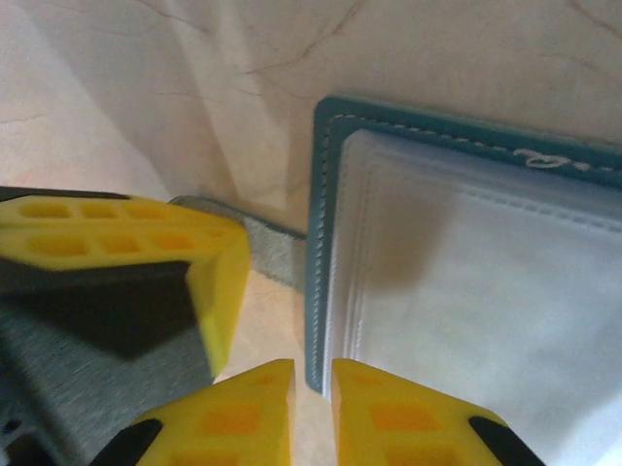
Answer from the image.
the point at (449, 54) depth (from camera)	65 millimeters
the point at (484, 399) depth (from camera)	82 millimeters
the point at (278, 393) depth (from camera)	72 millimeters
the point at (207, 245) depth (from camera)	97 millimeters
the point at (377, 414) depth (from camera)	67 millimeters
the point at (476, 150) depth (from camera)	66 millimeters
